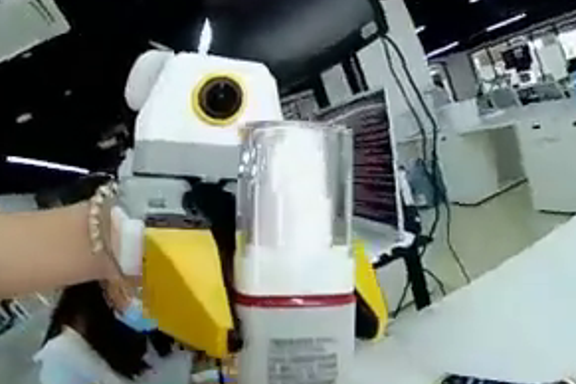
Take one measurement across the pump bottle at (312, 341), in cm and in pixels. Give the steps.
True size ≈ 2.7 cm
Edges: (242, 341), (355, 341)
Apparent size = 355 - 242 = 113 px
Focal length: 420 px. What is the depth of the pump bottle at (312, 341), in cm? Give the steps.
Depth = focal length × true size / apparent size = 420 × 2.7 / 113 = 10.0 cm
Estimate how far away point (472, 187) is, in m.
3.416
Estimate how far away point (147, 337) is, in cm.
74.6
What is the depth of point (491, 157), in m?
3.374
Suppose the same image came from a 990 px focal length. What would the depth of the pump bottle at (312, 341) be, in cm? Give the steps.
Depth = focal length × true size / apparent size = 990 × 2.7 / 113 = 23.7 cm
